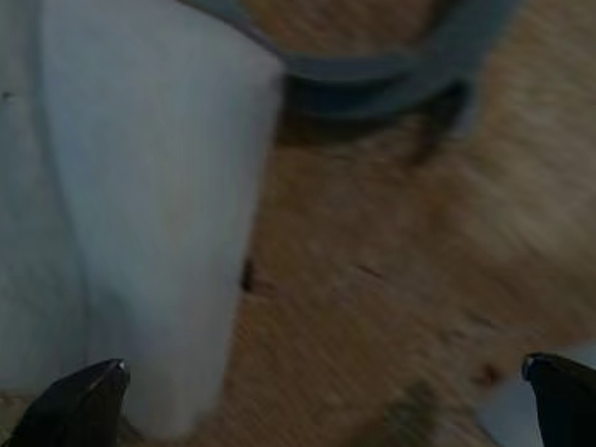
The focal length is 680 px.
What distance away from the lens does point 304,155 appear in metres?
0.137

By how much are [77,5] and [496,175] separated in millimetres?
82

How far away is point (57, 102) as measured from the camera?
109 mm

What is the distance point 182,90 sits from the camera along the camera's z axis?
4.47 inches

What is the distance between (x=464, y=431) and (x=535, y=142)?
58mm

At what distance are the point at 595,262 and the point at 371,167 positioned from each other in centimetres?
4.7

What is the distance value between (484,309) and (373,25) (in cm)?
6.0

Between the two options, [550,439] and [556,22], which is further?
[556,22]

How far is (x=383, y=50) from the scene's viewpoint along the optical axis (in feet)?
0.448

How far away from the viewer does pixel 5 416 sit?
0.426 ft

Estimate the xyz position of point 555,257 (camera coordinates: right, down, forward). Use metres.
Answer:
(0.050, 0.007, 0.133)

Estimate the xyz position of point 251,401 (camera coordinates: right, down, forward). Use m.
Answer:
(-0.009, 0.036, 0.134)

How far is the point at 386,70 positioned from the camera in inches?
5.23

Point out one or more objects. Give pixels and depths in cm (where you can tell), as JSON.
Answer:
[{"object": "tissue", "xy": [25, 190], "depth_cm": 11.6}, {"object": "small white scrap", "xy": [513, 421]}]

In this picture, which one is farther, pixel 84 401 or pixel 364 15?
pixel 364 15

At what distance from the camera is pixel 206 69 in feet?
0.377

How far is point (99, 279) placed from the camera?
11.4cm
